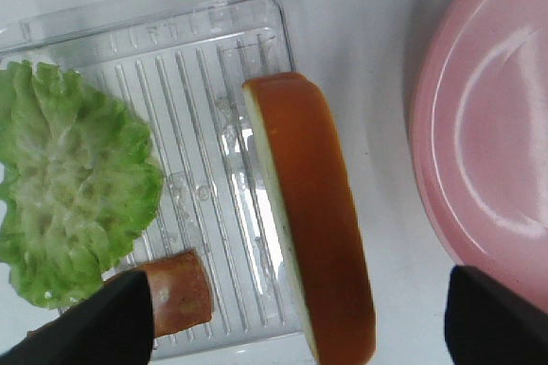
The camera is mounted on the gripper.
Input: For the part of the plate at pixel 505,123 to be kept by the crop, which half of the frame should be trimmed off, right or left?
Output: left
Input: To slide the plate at pixel 505,123 to the horizontal centre of the photo, which way should it move, left or right?
Output: left
